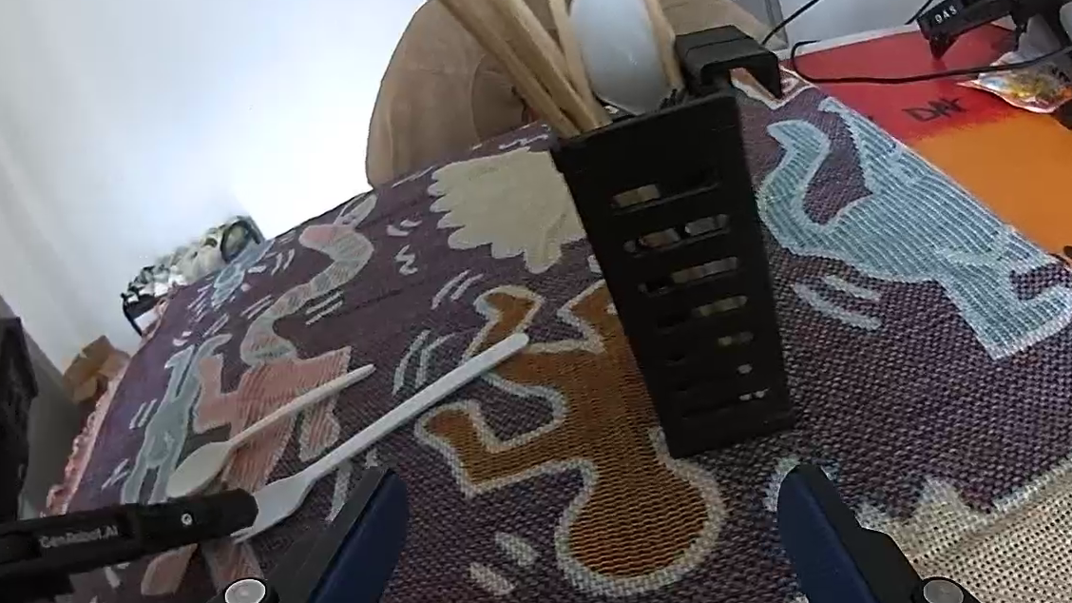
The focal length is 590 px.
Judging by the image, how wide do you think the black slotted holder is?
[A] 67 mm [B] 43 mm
B
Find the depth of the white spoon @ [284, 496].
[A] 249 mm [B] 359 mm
A
